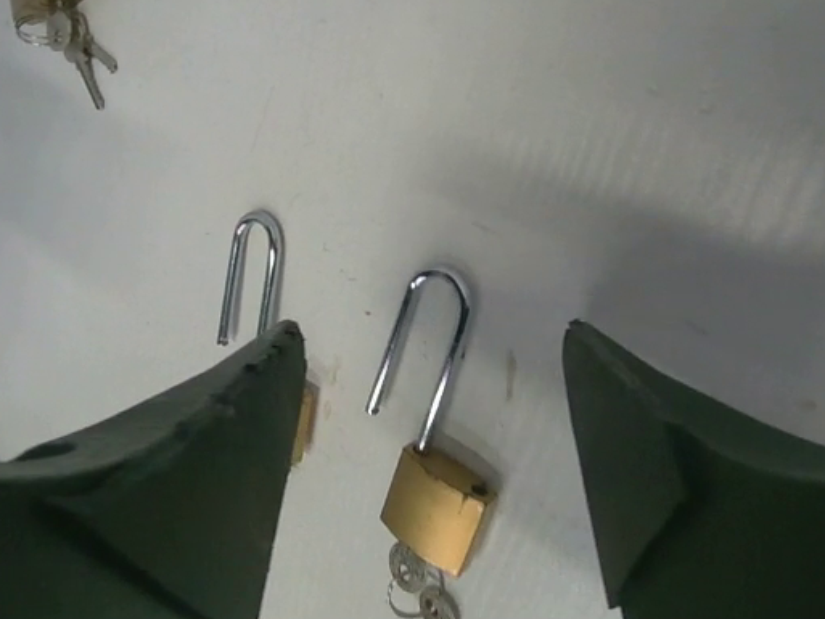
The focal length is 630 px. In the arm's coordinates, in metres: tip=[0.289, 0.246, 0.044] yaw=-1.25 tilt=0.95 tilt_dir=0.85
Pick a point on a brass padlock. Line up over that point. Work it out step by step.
Brass padlock: at (436, 507)
Spot straight below the gripper: (491, 318)
Offset right in the image: about -0.010 m
Offset up in the image: about -0.053 m
Image right, in the arm's axes = (cos(yaw), sin(yaw)) = (cos(-1.25), sin(-1.25)) = (0.315, -0.949)
Image up, in the arm's axes = (-sin(yaw), cos(yaw)) = (0.949, 0.315)
Move = offset right * image right + offset up * image up = -0.010 * (0.315, -0.949) + (-0.053) * (0.949, 0.315) = (-0.053, -0.007) m
New position = tip + move = (0.289, 0.246) + (-0.053, -0.007) = (0.236, 0.239) m
Length of the move = sqrt((-0.053)^2 + (-0.007)^2) = 0.053 m
Already lined up (within 0.02 m)? 0.053 >= 0.02, so no
